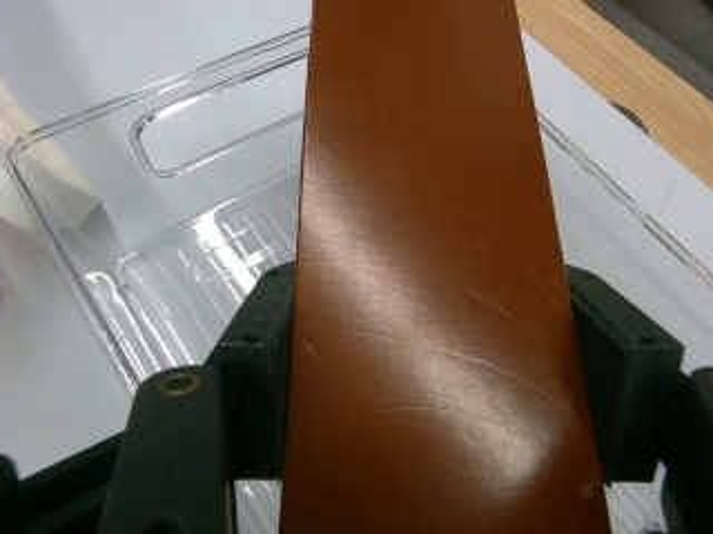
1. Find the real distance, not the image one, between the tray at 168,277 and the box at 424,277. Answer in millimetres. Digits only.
156
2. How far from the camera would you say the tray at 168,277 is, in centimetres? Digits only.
21.2
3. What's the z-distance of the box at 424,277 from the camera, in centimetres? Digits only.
8.6
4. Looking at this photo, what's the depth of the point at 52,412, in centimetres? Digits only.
18.5
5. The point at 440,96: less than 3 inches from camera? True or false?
False.
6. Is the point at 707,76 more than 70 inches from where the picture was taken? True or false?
False.
